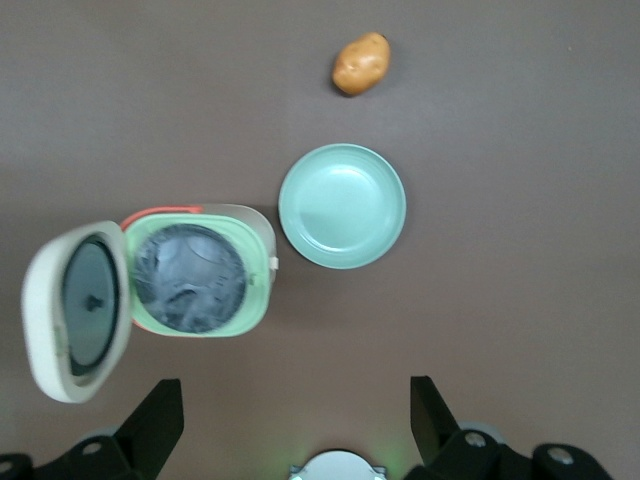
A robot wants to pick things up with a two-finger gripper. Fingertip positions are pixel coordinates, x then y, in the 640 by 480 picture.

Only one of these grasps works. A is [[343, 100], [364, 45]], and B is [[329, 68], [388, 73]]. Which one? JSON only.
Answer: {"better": "B", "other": "finger_hits_object"}

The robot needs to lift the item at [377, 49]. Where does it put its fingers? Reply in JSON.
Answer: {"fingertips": [[347, 39], [374, 94]]}

